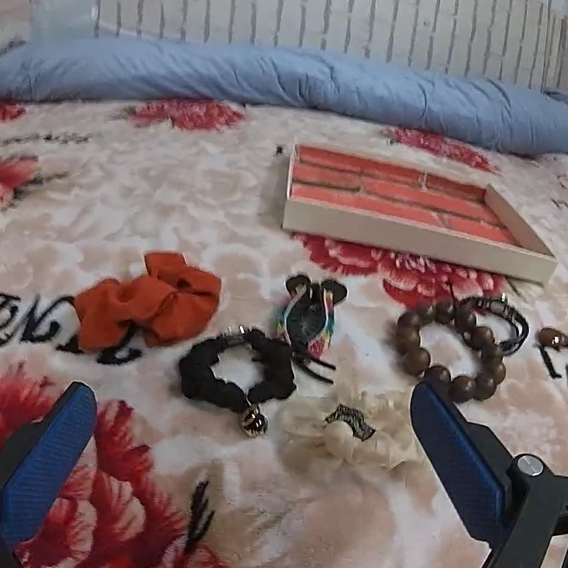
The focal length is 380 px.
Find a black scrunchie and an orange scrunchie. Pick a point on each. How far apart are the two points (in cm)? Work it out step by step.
Black scrunchie: at (273, 354), depth ~ 22.7 cm
Orange scrunchie: at (173, 301), depth ~ 22.4 cm
Difference in the image plane ~ 6.7 cm
Depth difference = 22.7 - 22.4 = 0.3 cm
Straight-line distance = sqrt(difference in the image plane**2 + depth difference**2) = sqrt(6.7**2 + 0.3**2) = 6.7 cm
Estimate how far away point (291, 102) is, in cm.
87.0
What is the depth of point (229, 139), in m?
0.617
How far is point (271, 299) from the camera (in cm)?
29.1
